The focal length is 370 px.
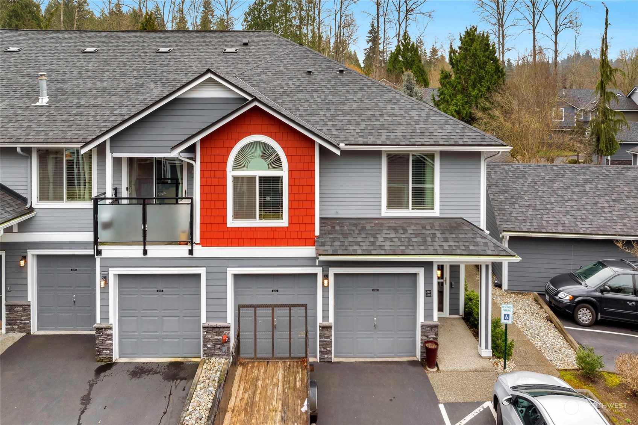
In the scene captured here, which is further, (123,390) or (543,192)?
(543,192)

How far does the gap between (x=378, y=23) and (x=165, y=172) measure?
93.6ft

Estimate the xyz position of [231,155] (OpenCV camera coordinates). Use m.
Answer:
(-2.14, -1.38, 9.02)

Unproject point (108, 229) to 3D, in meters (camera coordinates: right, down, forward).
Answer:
(-5.20, 0.41, 9.16)

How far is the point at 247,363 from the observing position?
870cm

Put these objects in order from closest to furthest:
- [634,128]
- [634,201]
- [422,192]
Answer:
[422,192] → [634,201] → [634,128]

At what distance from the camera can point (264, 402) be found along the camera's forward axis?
7.35 metres

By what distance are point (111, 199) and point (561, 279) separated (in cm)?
1375

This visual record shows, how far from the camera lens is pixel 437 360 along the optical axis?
9.38m

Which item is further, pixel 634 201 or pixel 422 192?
pixel 634 201

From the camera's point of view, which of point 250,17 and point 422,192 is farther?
point 250,17

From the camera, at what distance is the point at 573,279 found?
471 inches

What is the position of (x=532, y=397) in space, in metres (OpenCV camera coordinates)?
(3.66, 3.16, 6.33)

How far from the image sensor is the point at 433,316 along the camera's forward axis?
9.45 metres

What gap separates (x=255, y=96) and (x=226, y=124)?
3.21 ft

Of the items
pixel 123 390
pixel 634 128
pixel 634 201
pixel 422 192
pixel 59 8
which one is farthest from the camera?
pixel 634 128

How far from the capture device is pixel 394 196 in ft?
33.2

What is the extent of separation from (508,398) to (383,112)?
7.66 metres

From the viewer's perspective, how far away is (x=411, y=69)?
2906cm

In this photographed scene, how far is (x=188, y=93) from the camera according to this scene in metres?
9.63

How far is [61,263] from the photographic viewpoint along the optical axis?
10.6 metres

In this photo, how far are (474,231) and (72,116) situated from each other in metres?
11.8

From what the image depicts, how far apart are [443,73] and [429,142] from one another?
18.1 m
